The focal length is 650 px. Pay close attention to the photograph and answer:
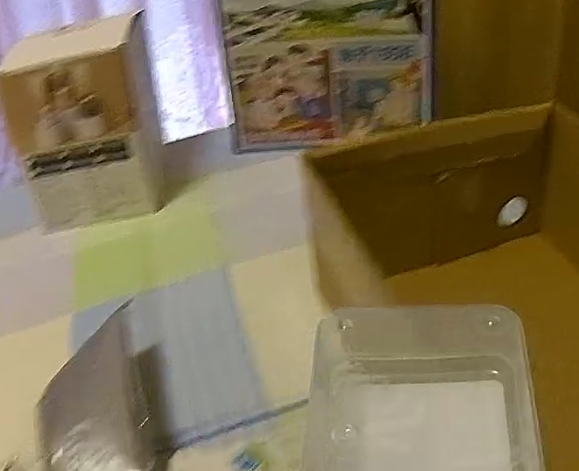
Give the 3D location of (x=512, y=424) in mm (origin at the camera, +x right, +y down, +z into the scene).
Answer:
(50, 43, 138)

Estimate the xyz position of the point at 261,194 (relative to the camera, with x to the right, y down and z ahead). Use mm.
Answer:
(-29, -42, 663)

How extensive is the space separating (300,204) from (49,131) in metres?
0.258

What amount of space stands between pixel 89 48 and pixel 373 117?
31.0 cm

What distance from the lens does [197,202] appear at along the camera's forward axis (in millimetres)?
670

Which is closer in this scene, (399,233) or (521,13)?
(399,233)

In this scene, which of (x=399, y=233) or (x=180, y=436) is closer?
(x=180, y=436)

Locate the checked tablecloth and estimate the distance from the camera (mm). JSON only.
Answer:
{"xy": [2, 317], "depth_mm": 559}

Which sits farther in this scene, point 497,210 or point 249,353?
point 497,210

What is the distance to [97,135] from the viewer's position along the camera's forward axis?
60.8 cm

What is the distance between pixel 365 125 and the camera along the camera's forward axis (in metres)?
0.710

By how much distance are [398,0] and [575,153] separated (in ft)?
0.850

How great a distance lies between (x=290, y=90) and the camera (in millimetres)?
696

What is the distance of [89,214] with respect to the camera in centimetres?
65.2

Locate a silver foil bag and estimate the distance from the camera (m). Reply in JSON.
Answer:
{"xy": [107, 404], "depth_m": 0.387}

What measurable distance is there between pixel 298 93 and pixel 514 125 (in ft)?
0.915

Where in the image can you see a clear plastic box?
(424, 466)

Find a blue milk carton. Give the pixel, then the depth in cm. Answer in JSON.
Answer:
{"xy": [326, 23], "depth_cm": 64.9}

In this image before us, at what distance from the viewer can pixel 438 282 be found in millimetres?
514

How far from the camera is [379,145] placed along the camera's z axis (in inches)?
18.15

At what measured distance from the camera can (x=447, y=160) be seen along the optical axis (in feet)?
1.583
